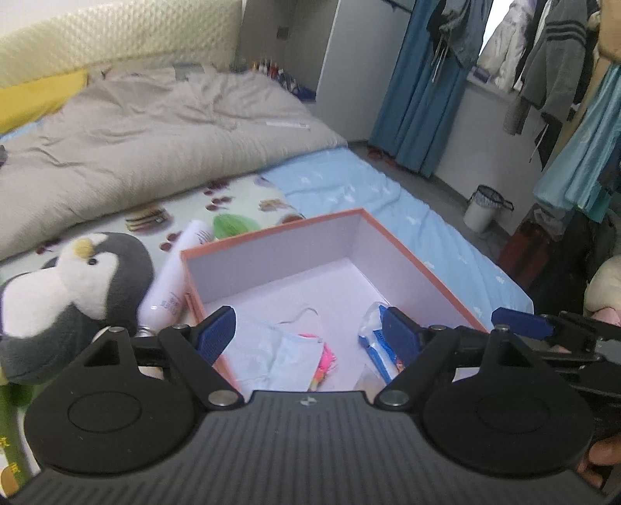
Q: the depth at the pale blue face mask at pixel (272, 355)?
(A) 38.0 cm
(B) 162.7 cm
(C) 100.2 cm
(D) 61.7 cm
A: A
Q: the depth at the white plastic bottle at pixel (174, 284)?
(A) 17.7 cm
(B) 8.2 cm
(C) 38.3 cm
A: C
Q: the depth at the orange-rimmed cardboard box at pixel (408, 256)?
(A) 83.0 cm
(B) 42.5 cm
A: B
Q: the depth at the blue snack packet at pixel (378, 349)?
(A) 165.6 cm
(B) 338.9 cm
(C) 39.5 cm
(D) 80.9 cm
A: C
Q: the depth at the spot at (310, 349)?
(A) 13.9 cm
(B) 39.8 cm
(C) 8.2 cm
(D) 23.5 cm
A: B
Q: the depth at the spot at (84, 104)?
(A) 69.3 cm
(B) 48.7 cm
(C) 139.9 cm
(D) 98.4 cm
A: A
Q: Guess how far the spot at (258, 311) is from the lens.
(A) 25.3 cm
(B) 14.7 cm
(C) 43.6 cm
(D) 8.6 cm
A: C
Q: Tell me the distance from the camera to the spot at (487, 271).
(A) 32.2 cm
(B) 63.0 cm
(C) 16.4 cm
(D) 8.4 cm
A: B
